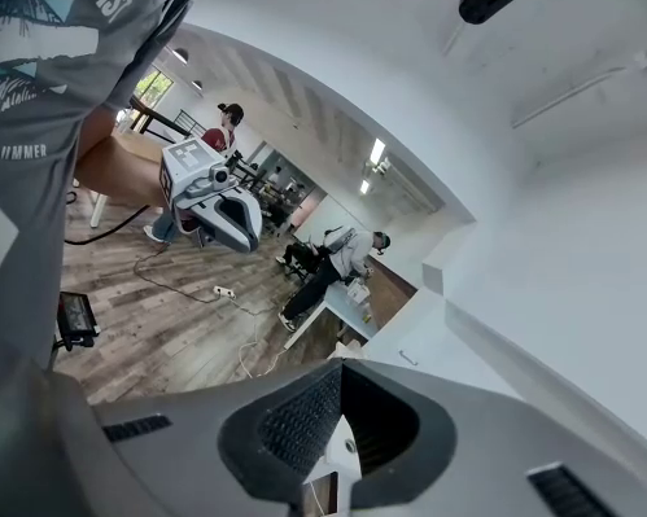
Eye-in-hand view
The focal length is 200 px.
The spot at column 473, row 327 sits 1.0 m from the camera.
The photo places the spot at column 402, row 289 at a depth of 2.3 m.
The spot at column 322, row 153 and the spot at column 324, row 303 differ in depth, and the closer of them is the spot at column 324, row 303.
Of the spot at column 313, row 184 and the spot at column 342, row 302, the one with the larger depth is the spot at column 313, row 184.
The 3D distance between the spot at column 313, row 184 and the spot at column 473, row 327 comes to 5.0 m.
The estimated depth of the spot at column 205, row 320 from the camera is 1.5 m.
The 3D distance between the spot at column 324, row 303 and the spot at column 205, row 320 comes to 1.1 m.
